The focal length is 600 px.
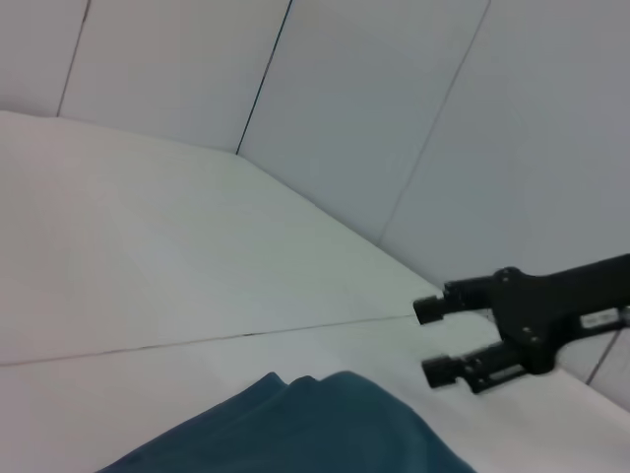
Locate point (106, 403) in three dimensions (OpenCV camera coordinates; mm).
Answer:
(-132, 107, 396)

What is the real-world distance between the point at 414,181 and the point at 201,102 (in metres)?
0.437

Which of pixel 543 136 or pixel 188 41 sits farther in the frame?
pixel 188 41

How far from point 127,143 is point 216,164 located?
0.175 m

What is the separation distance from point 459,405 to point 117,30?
0.767 meters

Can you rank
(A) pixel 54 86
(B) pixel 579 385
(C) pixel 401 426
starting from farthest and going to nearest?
(A) pixel 54 86, (B) pixel 579 385, (C) pixel 401 426

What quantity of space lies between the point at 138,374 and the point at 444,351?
40.4 centimetres

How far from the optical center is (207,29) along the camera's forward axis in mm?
1076

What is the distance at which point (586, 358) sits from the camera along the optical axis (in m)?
0.834

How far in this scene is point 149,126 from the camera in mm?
1088

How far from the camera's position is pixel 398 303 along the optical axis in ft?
2.673

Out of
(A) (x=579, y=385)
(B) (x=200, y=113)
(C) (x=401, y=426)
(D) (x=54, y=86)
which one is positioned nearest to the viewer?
(C) (x=401, y=426)

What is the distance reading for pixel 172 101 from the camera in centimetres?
109.8

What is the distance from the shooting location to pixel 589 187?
33.04 inches

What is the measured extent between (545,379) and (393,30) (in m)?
0.624

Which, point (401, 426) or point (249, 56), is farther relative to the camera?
point (249, 56)

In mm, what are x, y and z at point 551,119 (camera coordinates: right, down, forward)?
(351, -175, 874)

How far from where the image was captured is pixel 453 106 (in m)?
0.972

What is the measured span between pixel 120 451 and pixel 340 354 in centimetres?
27.8

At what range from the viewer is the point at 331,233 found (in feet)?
3.297

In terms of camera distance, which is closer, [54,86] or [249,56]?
[54,86]

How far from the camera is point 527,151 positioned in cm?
89.5

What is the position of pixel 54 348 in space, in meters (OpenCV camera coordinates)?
(-0.179, 0.076, 0.427)
